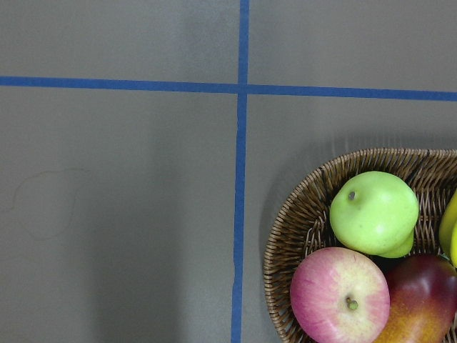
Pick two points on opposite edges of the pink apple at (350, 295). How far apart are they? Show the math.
True size ≈ 8.1 cm
Edges: (290, 295), (389, 295)
Size in pixels = 389 - 290 = 99 px
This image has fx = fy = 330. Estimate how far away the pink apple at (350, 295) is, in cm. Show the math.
Distance from the camera = focal length · true size / size in pixels = 330 · 8.1 / 99 = 27.0 cm
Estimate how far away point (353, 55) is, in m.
0.354
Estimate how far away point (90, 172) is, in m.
0.339
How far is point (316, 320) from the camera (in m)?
0.272
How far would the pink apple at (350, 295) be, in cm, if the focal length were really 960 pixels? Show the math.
Distance from the camera = focal length · true size / size in pixels = 960 · 8.1 / 99 = 78.5 cm
